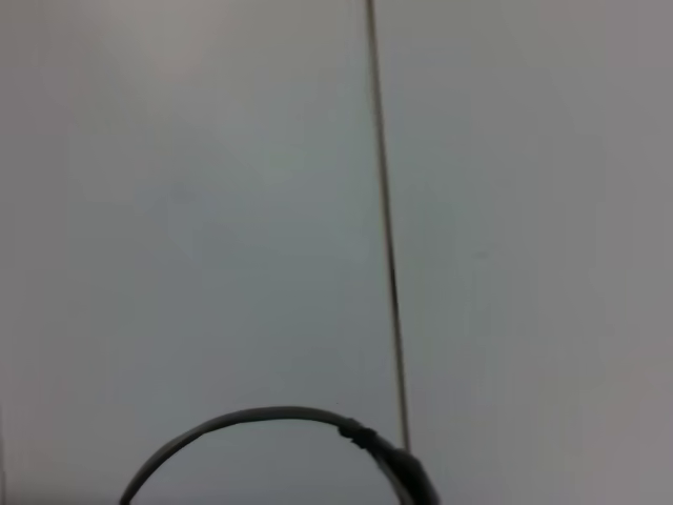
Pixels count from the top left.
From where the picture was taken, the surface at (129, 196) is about 55.2 centimetres away.
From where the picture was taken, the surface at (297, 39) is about 50.6 centimetres away.
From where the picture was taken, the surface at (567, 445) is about 46.0 centimetres away.
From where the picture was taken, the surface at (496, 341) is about 47.0 centimetres away.
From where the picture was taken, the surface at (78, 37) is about 56.0 centimetres away.
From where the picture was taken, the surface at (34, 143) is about 57.5 centimetres away.
